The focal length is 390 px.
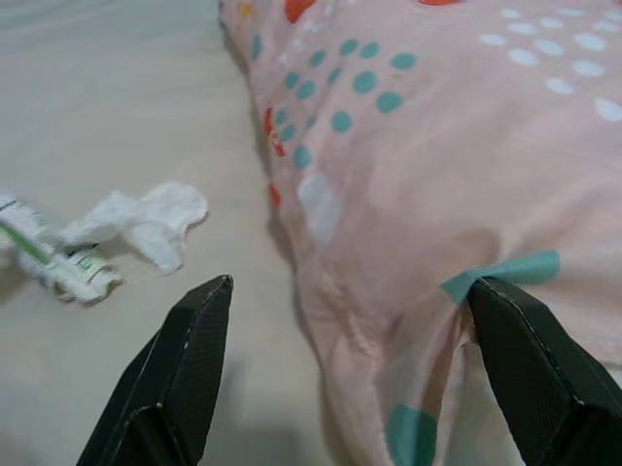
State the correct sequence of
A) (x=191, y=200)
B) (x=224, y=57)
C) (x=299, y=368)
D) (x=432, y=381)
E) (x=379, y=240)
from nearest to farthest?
(x=432, y=381) < (x=379, y=240) < (x=299, y=368) < (x=191, y=200) < (x=224, y=57)

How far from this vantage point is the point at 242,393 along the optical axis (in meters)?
0.180

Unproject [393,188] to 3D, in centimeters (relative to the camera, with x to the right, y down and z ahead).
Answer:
(2.9, -1.4, 14.0)

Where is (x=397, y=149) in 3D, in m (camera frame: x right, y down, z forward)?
(0.032, -0.029, 0.149)

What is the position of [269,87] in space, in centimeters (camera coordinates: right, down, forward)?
(-2.9, -9.9, 27.9)

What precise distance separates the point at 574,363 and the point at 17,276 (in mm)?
252

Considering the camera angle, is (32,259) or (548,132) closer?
(548,132)

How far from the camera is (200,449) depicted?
0.080m

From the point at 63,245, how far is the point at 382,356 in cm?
19.2

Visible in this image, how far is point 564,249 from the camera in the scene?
10.7cm

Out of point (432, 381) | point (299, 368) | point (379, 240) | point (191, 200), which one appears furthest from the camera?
point (191, 200)

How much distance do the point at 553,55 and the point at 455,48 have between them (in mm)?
38

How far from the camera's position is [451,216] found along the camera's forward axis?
121mm

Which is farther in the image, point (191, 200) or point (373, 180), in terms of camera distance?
point (191, 200)

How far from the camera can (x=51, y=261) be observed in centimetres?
21.4

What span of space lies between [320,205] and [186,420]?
11.2 cm

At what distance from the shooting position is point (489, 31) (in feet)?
0.557

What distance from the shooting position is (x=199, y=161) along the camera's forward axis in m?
0.302

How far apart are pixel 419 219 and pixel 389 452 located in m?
0.068

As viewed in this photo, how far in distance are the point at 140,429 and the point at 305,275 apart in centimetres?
12.3

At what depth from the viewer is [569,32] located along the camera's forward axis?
0.561 feet

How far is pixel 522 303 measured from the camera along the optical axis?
84 mm

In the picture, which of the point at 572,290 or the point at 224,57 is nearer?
the point at 572,290
